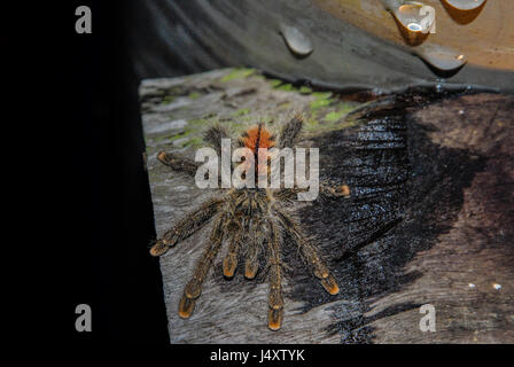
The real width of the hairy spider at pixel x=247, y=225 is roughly 5cm.
